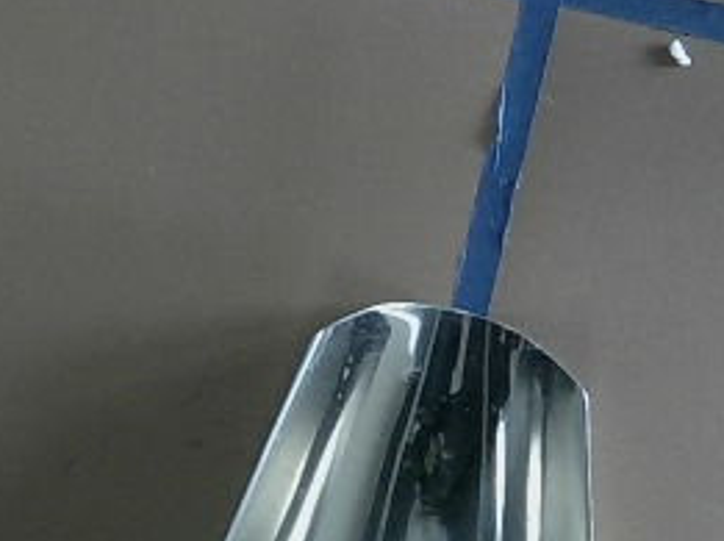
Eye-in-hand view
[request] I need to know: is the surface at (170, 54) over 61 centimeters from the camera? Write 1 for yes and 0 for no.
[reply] 0
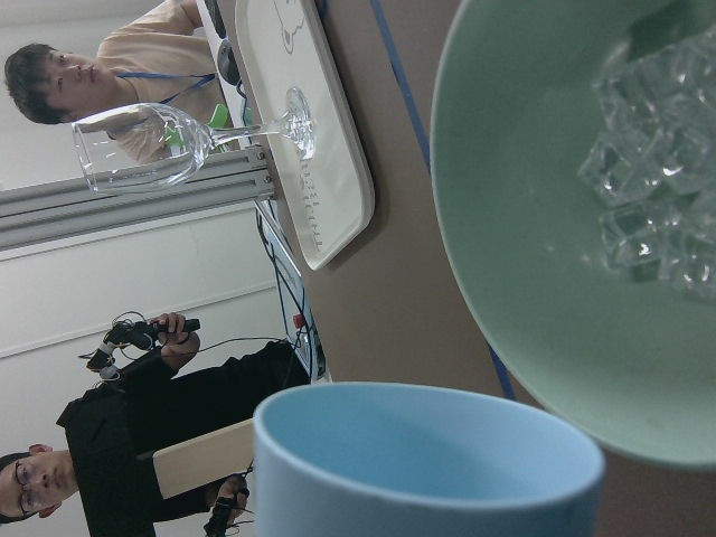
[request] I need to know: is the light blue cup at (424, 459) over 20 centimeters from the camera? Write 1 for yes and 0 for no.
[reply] 0
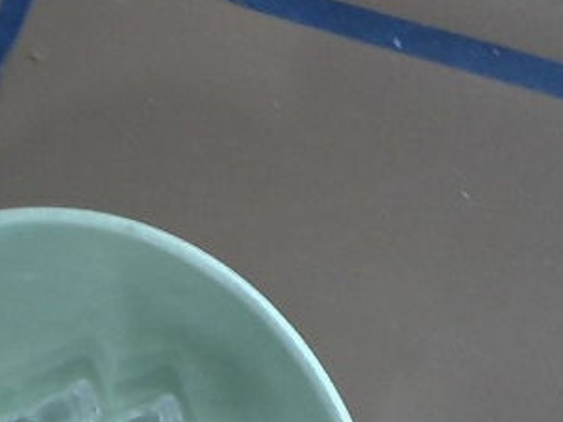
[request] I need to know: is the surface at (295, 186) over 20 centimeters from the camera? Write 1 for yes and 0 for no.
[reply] 1
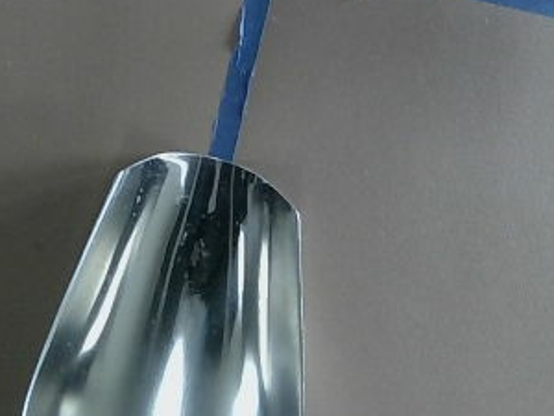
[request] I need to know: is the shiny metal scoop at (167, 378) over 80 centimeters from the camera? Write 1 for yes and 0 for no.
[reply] 0
